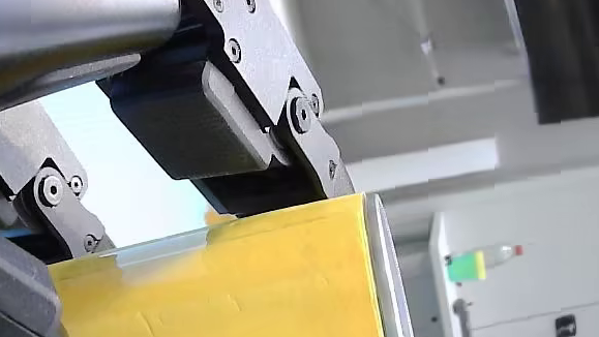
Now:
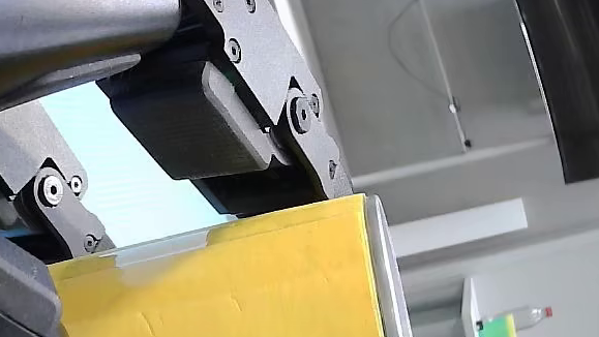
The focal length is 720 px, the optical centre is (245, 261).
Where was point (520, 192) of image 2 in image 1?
[495, 132]
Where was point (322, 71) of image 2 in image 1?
[296, 6]
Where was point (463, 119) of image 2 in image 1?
[438, 56]
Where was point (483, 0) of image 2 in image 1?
out of view
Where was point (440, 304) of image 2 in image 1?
[407, 239]
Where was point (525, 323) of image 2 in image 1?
[494, 259]
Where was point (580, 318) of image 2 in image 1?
[552, 260]
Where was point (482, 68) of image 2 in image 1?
[457, 9]
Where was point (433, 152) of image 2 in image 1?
[406, 88]
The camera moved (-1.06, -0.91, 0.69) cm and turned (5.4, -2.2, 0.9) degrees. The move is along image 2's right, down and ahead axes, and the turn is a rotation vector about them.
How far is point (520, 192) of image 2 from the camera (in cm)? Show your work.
In image 1: (495, 132)
Lens distortion: too large to triangulate
Depth ≈ 242.2 cm
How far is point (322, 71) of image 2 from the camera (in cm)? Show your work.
In image 1: (296, 6)
Lens distortion: too large to triangulate
Depth ≈ 253.3 cm
